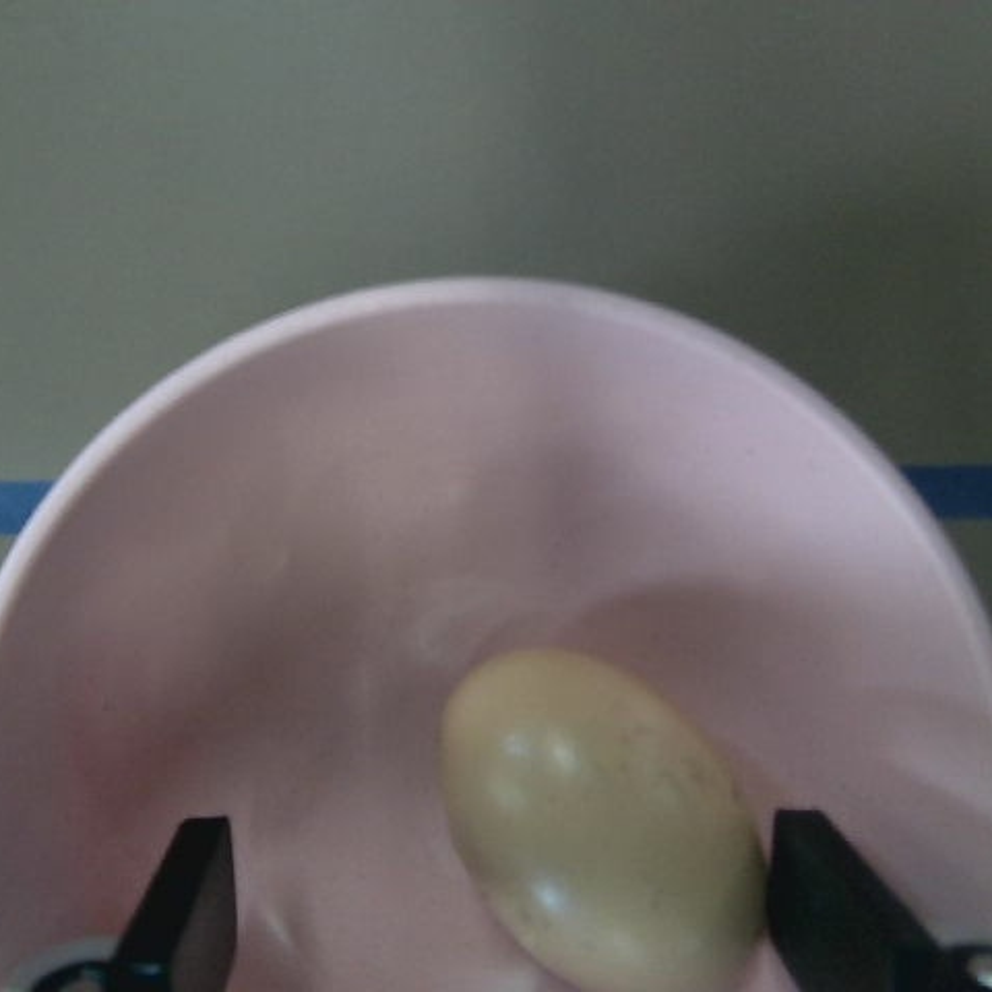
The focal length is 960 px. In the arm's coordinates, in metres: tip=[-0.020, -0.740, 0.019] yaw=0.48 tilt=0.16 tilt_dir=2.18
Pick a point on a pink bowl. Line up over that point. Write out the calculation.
Pink bowl: at (412, 480)
Where the gripper would land: (494, 842)
Error right in the picture ~ -0.014 m
Error up in the picture ~ 0.060 m
Picture right, in the arm's axes = (cos(yaw), sin(yaw)) = (cos(0.48), sin(0.48)) = (0.887, 0.462)
Picture up, in the arm's axes = (-sin(yaw), cos(yaw)) = (-0.462, 0.887)
Move = error right * picture right + error up * picture up = -0.014 * (0.887, 0.462) + 0.060 * (-0.462, 0.887) = (-0.040, 0.047) m
Goal = tip + move = (-0.020, -0.740) + (-0.040, 0.047) = (-0.060, -0.693) m
Distance to move = sqrt((-0.040)**2 + 0.047**2) = 0.062 m
Lined up before moving (within 0.02 m)? 0.062 >= 0.02, so no
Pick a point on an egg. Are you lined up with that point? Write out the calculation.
Egg: at (606, 842)
Where the gripper would land: (494, 842)
Error right in the picture ~ 0.014 m
Error up in the picture ~ 0.006 m
Picture right, in the arm's axes = (cos(yaw), sin(yaw)) = (cos(0.48), sin(0.48)) = (0.887, 0.462)
Picture up, in the arm's axes = (-sin(yaw), cos(yaw)) = (-0.462, 0.887)
Move = error right * picture right + error up * picture up = 0.014 * (0.887, 0.462) + 0.006 * (-0.462, 0.887) = (0.010, 0.012) m
Goal = tip + move = (-0.020, -0.740) + (0.010, 0.012) = (-0.010, -0.728) m
Distance to move = sqrt(0.010**2 + 0.012**2) = 0.016 m
Lined up (within 0.02 m)? 0.016 < 0.02, so yes
